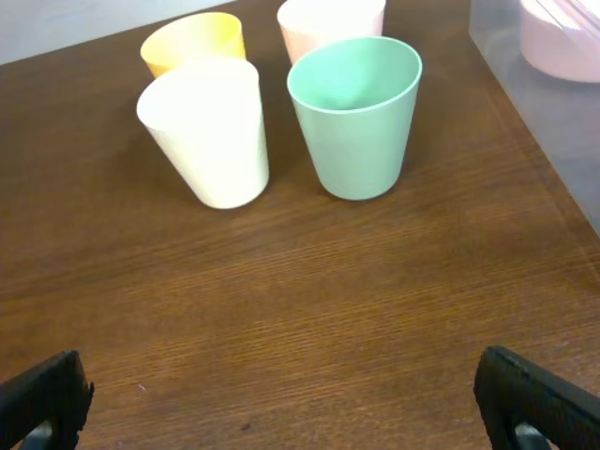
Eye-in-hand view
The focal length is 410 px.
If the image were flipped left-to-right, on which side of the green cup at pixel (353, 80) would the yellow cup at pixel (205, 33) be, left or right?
Right.
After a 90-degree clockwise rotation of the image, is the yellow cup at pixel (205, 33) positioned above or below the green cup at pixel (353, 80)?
Above.
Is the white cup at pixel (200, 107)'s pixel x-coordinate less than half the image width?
Yes.
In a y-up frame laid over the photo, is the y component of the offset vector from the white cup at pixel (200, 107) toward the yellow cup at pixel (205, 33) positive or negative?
Positive.
